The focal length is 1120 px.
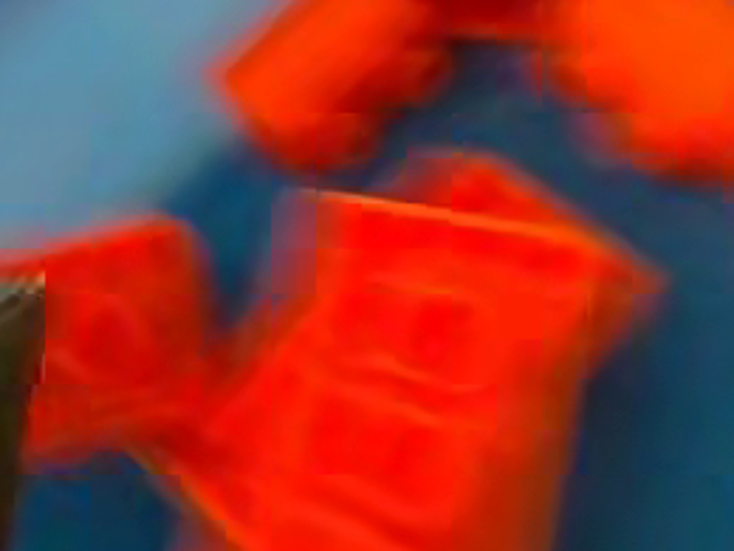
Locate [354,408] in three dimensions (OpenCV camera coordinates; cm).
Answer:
(-0.2, 1.7, 14.4)

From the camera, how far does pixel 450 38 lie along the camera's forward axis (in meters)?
0.193

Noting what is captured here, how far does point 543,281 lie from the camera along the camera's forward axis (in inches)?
5.85

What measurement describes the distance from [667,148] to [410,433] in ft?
0.202

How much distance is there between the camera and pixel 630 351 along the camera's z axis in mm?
170

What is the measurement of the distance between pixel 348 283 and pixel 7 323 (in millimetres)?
71

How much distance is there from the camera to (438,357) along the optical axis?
0.145 metres

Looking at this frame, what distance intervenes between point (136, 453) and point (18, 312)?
0.265 feet

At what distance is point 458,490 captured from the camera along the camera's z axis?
136 millimetres

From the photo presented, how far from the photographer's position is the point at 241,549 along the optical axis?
5.50 inches

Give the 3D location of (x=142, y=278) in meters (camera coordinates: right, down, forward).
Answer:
(-0.031, 0.000, 0.151)

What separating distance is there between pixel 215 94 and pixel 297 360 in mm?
59

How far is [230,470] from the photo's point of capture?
0.151m

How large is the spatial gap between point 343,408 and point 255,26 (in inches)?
2.92

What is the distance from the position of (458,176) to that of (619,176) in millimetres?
29

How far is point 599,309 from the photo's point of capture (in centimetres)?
17.3

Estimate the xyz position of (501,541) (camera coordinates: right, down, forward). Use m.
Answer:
(0.016, 0.033, 0.143)

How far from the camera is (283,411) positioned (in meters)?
0.148
